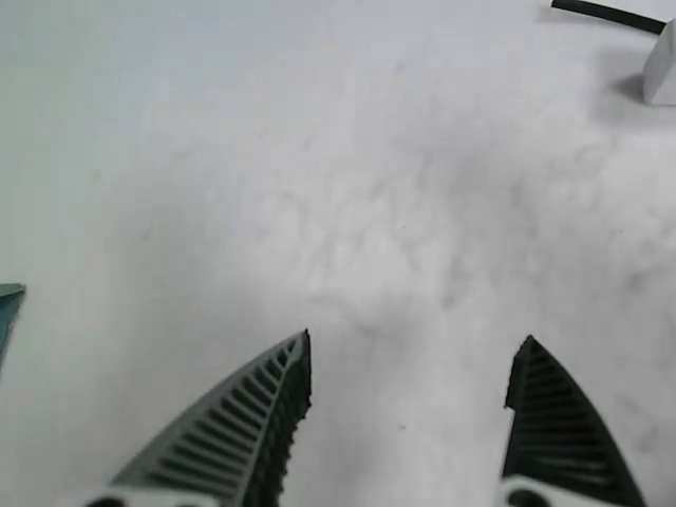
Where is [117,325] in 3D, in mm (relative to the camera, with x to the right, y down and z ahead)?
(-73, 27, 168)

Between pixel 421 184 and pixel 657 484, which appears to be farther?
pixel 421 184

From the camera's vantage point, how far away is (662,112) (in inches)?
6.68

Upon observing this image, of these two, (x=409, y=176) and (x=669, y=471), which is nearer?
(x=669, y=471)

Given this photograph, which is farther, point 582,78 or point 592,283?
point 582,78

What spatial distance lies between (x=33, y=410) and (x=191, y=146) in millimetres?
108

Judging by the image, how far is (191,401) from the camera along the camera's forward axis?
0.511 feet

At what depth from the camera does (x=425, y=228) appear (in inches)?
6.56

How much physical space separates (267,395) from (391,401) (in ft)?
0.200

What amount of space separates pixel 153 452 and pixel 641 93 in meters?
0.192

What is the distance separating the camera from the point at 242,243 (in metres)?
0.173

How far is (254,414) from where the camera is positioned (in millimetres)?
94

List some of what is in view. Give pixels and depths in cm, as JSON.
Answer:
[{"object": "bare bench", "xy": [318, 158], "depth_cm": 18.1}]

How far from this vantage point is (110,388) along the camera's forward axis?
161 mm

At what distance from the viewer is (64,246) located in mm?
181

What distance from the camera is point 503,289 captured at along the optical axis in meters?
0.156

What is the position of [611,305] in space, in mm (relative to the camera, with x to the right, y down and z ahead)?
(89, 18, 151)

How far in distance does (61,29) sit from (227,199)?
4.88 inches
